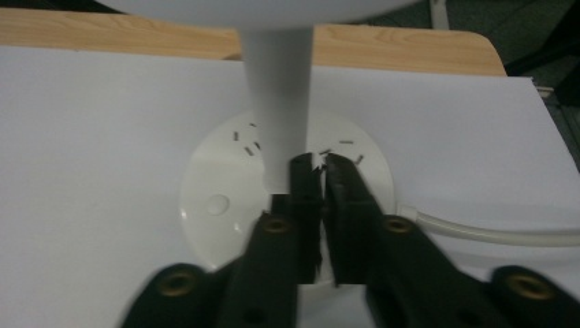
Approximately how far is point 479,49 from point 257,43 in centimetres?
31.8

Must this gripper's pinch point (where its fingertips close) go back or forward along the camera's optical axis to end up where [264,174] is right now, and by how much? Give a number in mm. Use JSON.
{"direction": "forward", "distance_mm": 44}

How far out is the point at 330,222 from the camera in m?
0.082

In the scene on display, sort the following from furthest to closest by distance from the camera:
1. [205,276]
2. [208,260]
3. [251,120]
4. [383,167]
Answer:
1. [251,120]
2. [383,167]
3. [208,260]
4. [205,276]

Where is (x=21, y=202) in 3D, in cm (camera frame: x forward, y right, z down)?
(19.1, -17.4, 2.5)

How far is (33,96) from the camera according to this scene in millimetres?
247

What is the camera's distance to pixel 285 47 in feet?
0.293

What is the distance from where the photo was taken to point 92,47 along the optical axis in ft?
1.052

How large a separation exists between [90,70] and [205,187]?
0.635ft

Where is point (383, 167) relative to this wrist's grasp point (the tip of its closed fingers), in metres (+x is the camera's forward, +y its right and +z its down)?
(0.054, 0.044, -0.004)

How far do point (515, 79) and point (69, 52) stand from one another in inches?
15.79

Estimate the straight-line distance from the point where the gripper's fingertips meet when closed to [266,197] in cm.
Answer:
5.1

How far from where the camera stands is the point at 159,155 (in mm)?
212

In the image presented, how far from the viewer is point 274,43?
0.088 m

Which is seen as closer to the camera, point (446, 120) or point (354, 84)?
point (446, 120)

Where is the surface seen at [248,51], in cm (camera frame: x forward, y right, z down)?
(9.3, -1.3, -3.5)

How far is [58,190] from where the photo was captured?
196mm

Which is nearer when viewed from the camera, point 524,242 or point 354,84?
point 524,242

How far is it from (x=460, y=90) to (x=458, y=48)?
0.102 metres

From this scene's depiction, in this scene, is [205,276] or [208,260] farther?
[208,260]

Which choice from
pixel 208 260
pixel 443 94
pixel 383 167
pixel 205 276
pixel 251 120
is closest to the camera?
pixel 205 276

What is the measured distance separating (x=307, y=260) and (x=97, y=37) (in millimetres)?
373

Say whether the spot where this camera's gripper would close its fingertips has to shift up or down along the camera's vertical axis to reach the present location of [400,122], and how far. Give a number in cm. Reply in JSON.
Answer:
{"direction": "up", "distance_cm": 3.8}

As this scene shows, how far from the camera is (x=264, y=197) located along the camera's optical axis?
6.20 inches

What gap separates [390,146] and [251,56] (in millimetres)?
148

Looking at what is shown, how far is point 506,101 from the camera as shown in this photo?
0.235 metres

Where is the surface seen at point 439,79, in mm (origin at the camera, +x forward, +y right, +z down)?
(249, 127, -71)
